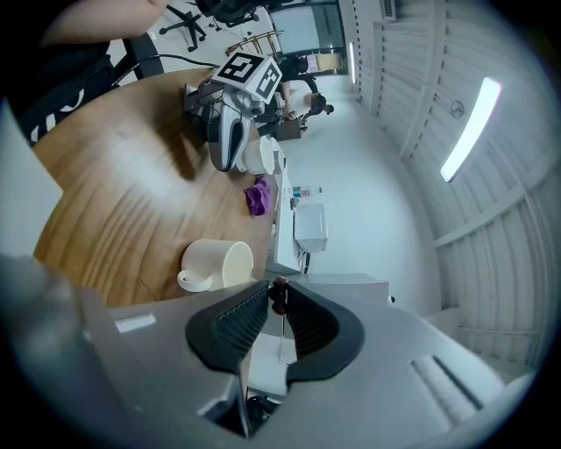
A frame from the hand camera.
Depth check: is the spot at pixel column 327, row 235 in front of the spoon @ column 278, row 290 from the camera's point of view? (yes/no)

no

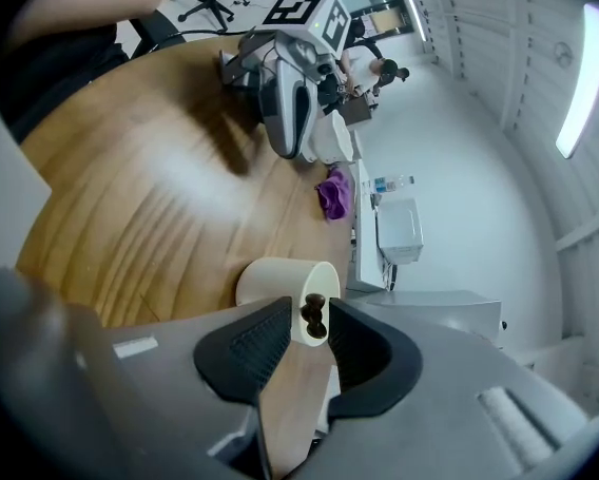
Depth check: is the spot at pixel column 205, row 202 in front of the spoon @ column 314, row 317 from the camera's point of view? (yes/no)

no

